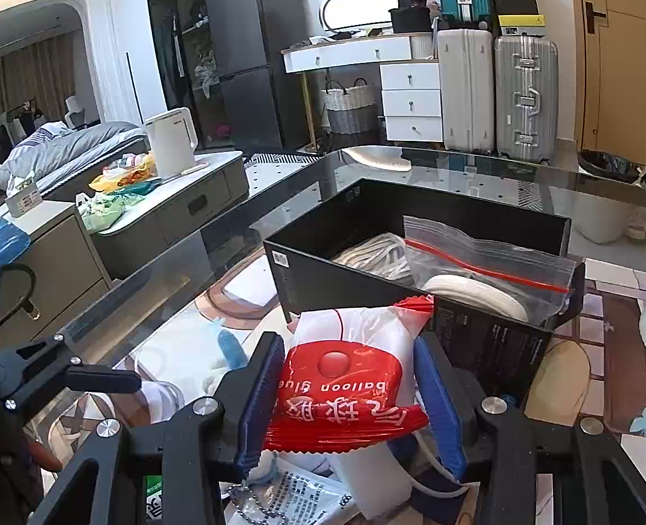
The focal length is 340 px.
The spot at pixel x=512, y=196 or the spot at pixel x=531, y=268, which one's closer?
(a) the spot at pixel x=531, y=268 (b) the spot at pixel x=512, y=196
(a)
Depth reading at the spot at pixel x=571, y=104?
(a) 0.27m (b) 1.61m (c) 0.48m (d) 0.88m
(b)
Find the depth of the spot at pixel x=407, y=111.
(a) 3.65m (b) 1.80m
(b)
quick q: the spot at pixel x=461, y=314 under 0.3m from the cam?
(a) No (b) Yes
(b)
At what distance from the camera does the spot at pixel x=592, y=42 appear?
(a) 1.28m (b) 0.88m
(a)
